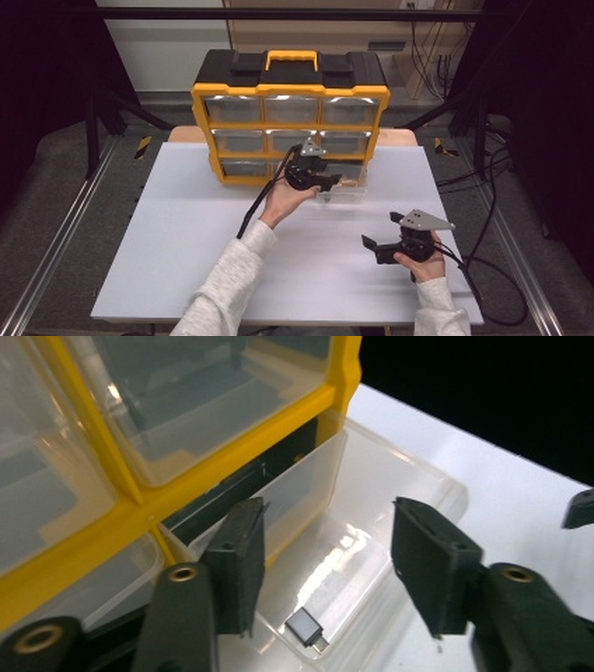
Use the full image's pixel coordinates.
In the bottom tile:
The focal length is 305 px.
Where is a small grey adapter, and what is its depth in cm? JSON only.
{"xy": [306, 626], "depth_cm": 17.4}
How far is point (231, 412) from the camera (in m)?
0.13
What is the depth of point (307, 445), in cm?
21.5
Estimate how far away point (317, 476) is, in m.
0.19
